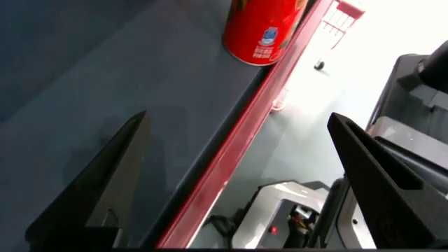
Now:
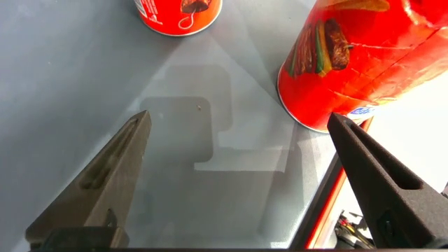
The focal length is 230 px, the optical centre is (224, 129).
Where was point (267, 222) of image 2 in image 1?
[219, 101]
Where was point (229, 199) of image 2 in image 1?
[195, 88]
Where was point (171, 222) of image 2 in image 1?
[153, 99]
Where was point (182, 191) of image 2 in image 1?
[161, 82]
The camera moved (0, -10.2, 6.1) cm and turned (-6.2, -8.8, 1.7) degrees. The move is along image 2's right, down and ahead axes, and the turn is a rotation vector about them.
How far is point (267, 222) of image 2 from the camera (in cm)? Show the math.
In image 1: (219, 101)
Lens distortion: small
With the camera's turn undone = (219, 101) rotated by (6.2, 8.8, -1.7) degrees = (254, 75)
Disparity in y = 75 − 222 = -147 px
Pixels from centre = 75 − 129 = -54 px
Depth = (focal length × move down − pixels from centre × move ahead) ÷ disparity = (230 × (-10.2) − (-54) × 6.1) ÷ (-147) = (-2346 − (-329.4)) ÷ (-147) = -2016.6 ÷ (-147) = 13.7 cm
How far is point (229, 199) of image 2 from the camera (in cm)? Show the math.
In image 1: (195, 88)
Lens distortion: small
With the camera's turn undone = (195, 88) rotated by (6.2, 8.8, -1.7) degrees = (229, 62)
Disparity in y = 62 − 199 = -137 px
Pixels from centre = 62 − 129 = -67 px
Depth = (focal length × move down − pixels from centre × move ahead) ÷ disparity = (230 × (-10.2) − (-67) × 6.1) ÷ (-137) = (-2346 − (-408.7)) ÷ (-137) = -1937.3 ÷ (-137) = 14.1 cm
